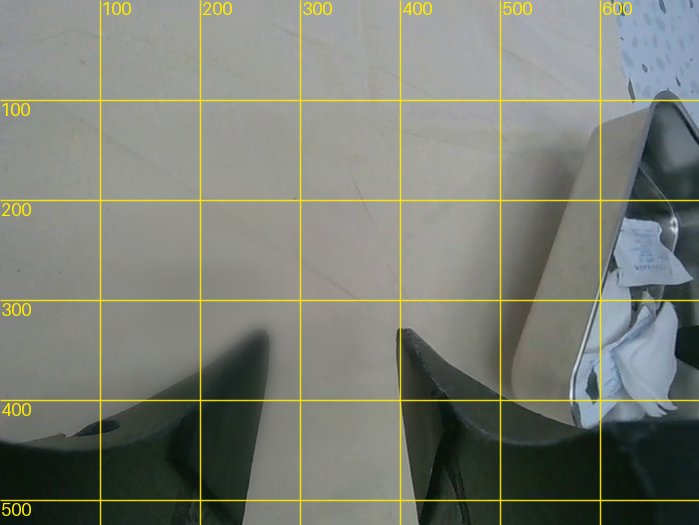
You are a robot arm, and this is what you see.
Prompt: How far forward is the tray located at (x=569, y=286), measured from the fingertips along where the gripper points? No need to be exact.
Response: 78 millimetres

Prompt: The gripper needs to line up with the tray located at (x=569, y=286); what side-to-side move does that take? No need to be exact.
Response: 136 millimetres right

